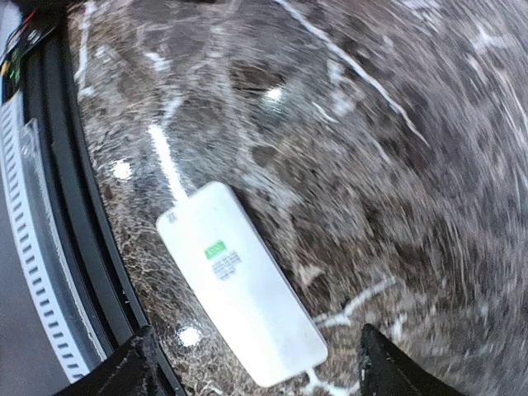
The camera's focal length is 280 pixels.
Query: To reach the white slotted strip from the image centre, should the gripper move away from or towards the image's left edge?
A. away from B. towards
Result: B. towards
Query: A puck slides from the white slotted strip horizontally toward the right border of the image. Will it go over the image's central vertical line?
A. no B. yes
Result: B. yes
